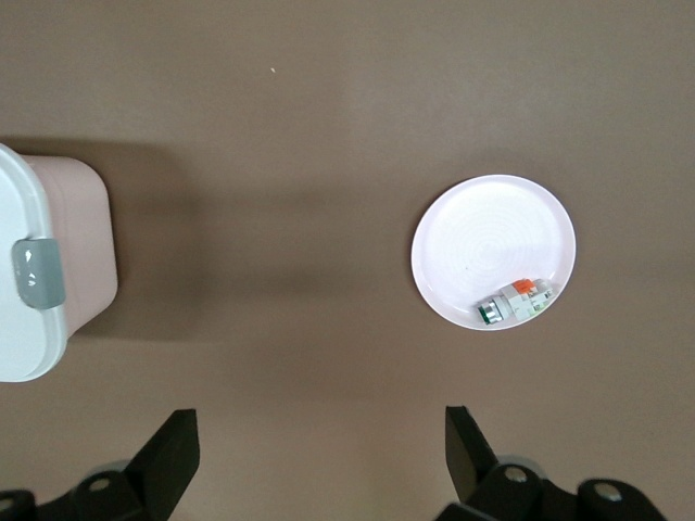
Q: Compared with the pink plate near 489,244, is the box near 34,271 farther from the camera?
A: no
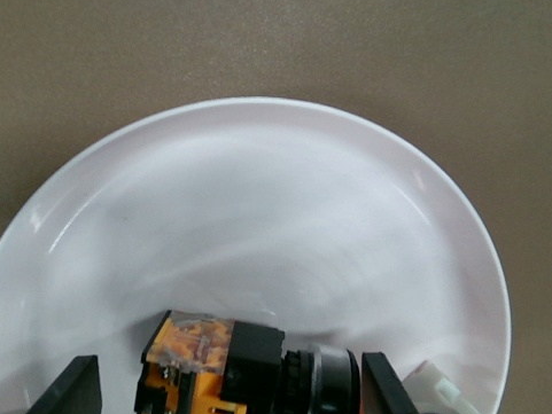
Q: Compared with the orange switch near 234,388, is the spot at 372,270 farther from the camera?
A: yes
